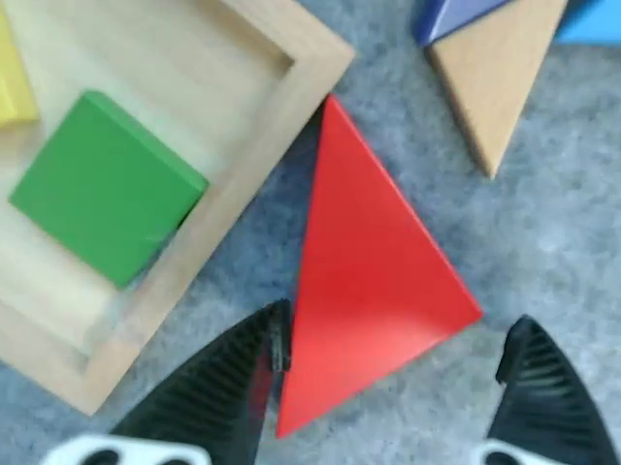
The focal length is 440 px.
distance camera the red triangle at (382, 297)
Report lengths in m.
0.112 m
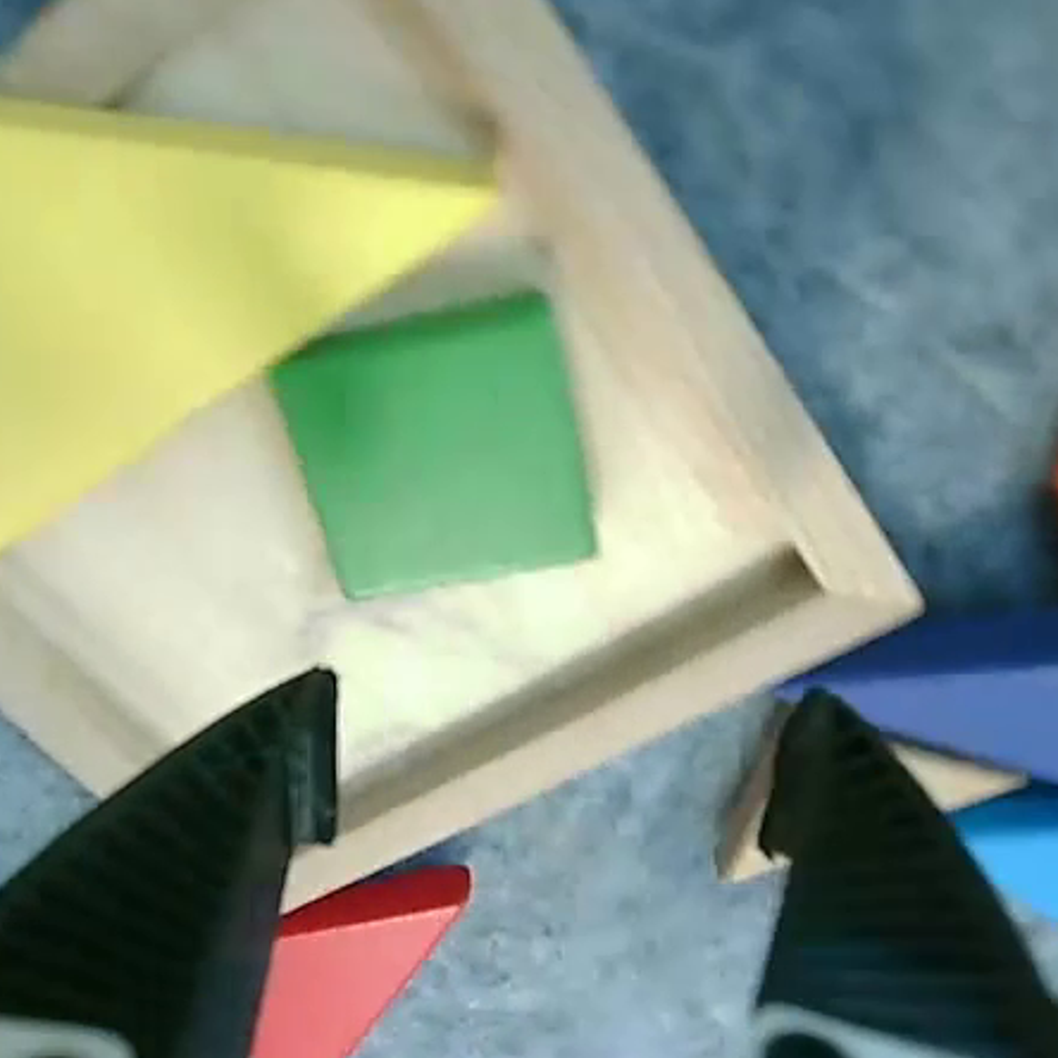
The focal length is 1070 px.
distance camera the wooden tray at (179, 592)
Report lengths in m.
0.157 m
